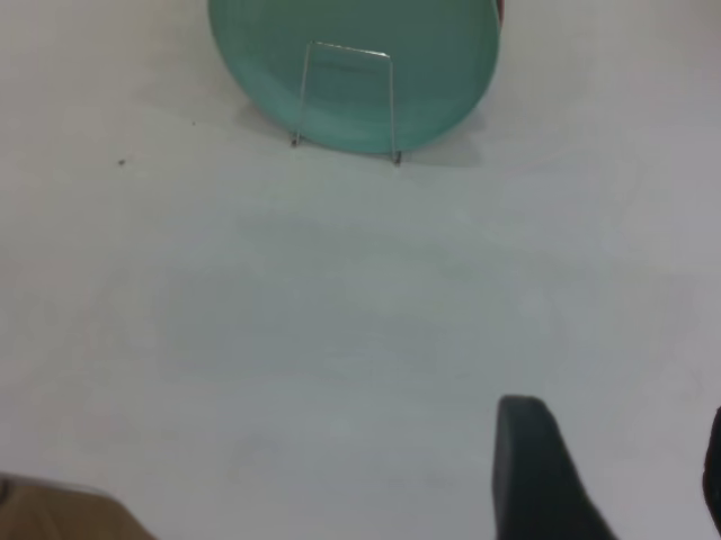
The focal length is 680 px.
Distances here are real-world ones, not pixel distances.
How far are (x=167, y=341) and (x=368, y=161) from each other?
21.2 cm

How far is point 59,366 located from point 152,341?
0.060m

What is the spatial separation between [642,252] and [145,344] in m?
0.364

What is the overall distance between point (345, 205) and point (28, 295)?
23.3 cm

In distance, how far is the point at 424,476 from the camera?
42.5 centimetres

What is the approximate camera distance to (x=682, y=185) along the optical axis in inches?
21.66

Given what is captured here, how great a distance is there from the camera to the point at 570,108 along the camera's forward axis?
58.7 cm

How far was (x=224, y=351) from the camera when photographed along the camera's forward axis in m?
0.461

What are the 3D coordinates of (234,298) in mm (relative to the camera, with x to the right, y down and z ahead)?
(-84, 16, 481)

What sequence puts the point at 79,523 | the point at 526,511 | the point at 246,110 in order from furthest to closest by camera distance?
the point at 246,110, the point at 79,523, the point at 526,511

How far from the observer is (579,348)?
1.554 feet

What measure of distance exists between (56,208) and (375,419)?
0.284 metres

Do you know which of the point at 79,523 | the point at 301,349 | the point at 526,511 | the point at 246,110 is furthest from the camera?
the point at 246,110

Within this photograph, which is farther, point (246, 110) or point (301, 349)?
point (246, 110)

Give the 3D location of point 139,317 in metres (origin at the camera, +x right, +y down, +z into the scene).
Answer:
(-0.147, 0.029, 0.471)

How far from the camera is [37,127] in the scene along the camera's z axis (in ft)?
1.807

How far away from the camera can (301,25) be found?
512 millimetres

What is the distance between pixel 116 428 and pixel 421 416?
0.193 meters

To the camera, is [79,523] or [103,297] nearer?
[79,523]

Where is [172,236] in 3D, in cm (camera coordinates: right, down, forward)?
(-13.4, -2.9, 50.6)

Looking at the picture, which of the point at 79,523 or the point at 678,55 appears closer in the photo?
the point at 79,523

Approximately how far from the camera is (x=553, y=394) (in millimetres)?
456

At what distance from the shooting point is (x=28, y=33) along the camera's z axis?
1.978ft
